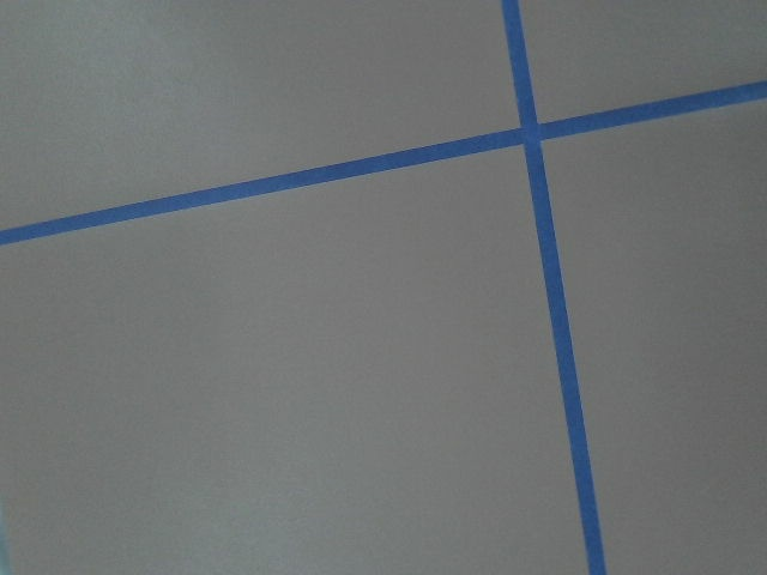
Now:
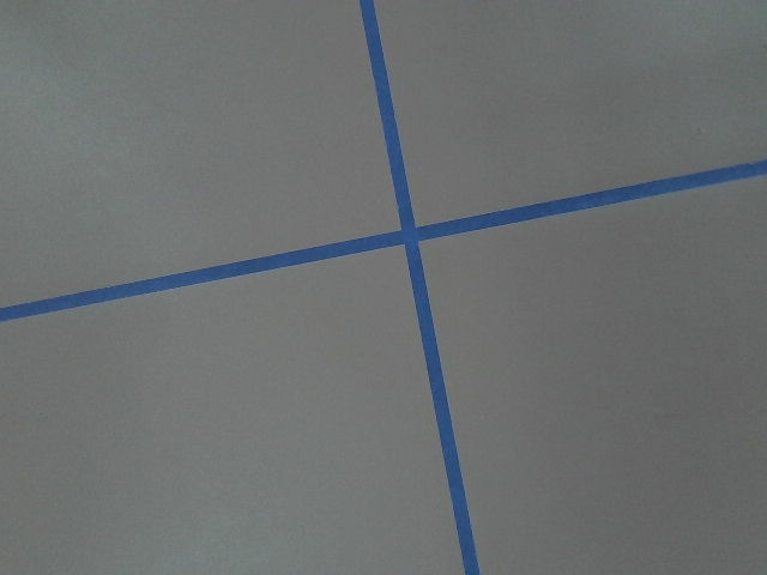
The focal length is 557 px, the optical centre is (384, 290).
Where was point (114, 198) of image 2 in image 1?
[191, 93]
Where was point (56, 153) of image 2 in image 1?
[128, 44]
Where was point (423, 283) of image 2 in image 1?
[545, 190]
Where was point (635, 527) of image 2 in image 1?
out of view
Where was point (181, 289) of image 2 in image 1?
[264, 196]
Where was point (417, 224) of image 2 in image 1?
[539, 121]
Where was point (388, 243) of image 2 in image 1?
[506, 143]
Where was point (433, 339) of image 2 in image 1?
[554, 256]
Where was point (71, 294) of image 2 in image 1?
[143, 200]
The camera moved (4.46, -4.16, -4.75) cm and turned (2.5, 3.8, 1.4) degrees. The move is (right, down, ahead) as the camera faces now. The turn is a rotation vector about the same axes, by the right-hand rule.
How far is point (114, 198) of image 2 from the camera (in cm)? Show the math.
Same point in image 1: (191, 93)
Lens distortion: small
Corrected for the turn = (191, 93) rotated by (-2.5, -3.8, -1.4) degrees = (147, 121)
Shift in y = 121 - 198 = -77 px
Pixels from centre = 121 - 290 = -169 px
Depth = (focal length * move down - pixels from centre * move ahead) / shift = (557 * (-4.16) - (-169) * (-4.75)) / (-77) = (-2317.12 - 802.75) / (-77) = -3119.87 / (-77) = 40.5 cm
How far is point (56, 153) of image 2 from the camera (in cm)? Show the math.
Same point in image 1: (128, 44)
Lens distortion: small
Corrected for the turn = (128, 44) rotated by (-2.5, -3.8, -1.4) degrees = (81, 72)
Shift in y = 72 - 153 = -81 px
Pixels from centre = 72 - 290 = -218 px
Depth = (focal length * move down - pixels from centre * move ahead) / shift = (557 * (-4.16) - (-218) * (-4.75)) / (-81) = (-2317.12 - 1035.5) / (-81) = -3352.62 / (-81) = 41.4 cm
